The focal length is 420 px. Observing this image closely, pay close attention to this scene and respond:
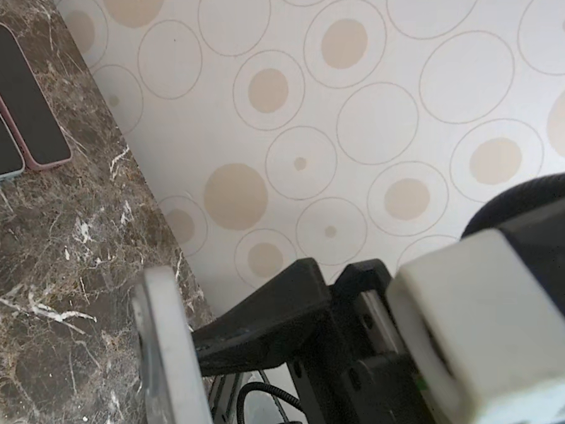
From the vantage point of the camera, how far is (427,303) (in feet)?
0.315

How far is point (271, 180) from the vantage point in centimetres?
68.6

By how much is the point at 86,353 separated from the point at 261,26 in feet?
1.570

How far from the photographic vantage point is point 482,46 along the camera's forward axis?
0.632 metres

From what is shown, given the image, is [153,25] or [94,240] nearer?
[94,240]

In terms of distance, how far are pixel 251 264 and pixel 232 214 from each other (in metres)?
0.086

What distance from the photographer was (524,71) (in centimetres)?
63.8

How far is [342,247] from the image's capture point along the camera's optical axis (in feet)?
2.315

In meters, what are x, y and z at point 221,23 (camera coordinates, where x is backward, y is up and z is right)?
(-0.632, 0.249, -0.092)

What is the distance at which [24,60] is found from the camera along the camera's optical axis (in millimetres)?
423

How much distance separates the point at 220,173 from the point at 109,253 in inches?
10.64

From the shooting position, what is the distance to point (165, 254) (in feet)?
1.917

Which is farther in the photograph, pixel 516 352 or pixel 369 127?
pixel 369 127

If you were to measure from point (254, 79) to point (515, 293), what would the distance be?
0.596 metres

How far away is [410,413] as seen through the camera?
152 millimetres

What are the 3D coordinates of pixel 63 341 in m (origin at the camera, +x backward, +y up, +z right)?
(-0.330, -0.105, -0.189)

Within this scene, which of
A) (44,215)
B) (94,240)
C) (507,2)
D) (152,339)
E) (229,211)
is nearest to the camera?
(152,339)

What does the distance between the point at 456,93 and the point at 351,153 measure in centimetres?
13.9

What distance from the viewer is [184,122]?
0.669 metres

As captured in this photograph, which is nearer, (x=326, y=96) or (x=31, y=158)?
(x=31, y=158)

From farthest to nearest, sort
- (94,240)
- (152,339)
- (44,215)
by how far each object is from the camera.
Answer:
(94,240) → (44,215) → (152,339)

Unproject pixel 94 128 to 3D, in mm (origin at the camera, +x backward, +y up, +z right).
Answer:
(-528, 104, -246)

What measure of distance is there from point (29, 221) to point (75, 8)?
0.425 metres
